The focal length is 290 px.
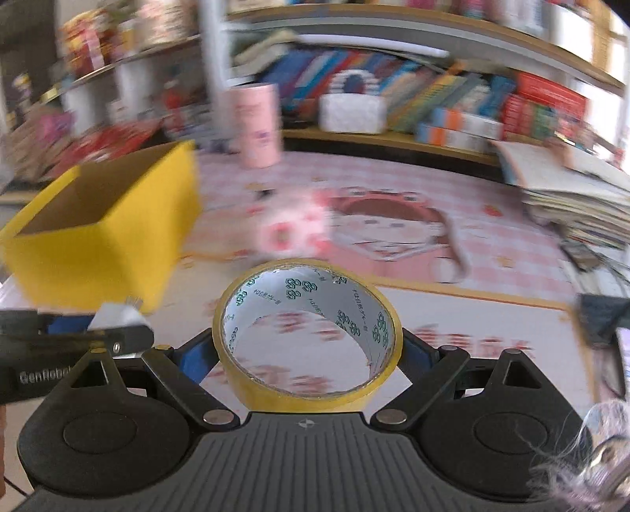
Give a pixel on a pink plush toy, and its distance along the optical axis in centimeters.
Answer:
[293, 229], 28.3 centimeters

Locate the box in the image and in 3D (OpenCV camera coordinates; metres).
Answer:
(99, 244), at (-0.184, -0.015, 0.216)

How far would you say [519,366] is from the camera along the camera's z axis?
68mm

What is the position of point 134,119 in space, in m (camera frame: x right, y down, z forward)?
(-0.565, -0.472, 0.770)

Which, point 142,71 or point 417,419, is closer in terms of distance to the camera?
point 417,419

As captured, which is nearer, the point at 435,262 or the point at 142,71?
the point at 435,262

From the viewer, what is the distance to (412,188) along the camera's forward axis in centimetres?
47.5

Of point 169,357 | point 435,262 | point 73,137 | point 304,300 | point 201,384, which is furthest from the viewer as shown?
point 73,137

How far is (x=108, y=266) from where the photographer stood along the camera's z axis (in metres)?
0.23

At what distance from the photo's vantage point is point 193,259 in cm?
35.0

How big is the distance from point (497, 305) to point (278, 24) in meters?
0.73

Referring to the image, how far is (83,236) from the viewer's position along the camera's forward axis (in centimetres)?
20.9

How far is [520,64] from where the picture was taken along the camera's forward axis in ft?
1.55

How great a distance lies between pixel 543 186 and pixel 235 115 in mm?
538

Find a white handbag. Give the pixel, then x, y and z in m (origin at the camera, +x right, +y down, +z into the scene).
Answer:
[351,108], at (0.095, -0.316, 0.545)

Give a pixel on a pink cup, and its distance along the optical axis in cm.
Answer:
(256,124), 49.6 cm

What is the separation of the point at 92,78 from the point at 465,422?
4.726 ft

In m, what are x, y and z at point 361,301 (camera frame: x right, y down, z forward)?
(0.028, 0.020, 0.144)

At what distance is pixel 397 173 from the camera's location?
1.705 feet

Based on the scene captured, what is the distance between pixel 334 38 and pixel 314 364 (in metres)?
0.60

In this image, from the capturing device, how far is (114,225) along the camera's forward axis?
0.723ft
